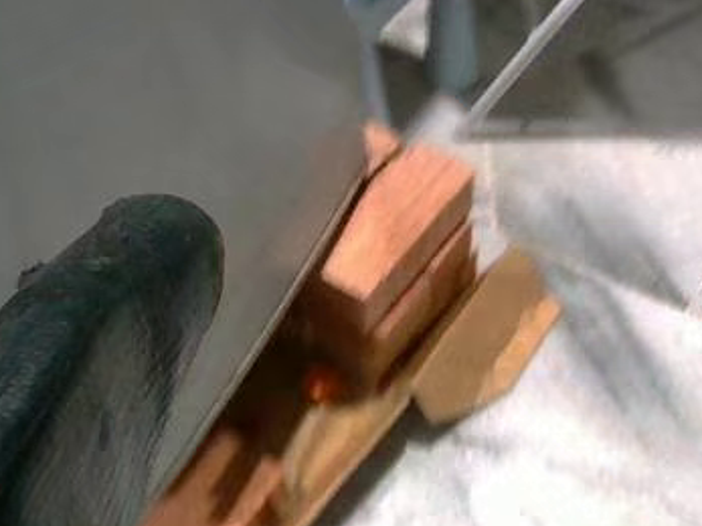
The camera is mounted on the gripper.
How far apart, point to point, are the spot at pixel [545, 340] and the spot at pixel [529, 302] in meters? 0.048 m.
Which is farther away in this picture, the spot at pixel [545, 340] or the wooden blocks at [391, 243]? The spot at pixel [545, 340].
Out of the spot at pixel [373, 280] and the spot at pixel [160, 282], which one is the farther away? The spot at pixel [373, 280].
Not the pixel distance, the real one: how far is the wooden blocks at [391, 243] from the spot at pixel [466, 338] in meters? 0.148 m.
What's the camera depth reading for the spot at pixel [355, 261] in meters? 0.802 m.
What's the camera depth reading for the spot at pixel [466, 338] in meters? 0.880 m.
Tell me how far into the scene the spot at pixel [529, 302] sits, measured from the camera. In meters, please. 0.943 m.
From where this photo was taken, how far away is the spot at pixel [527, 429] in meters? 0.877 m.
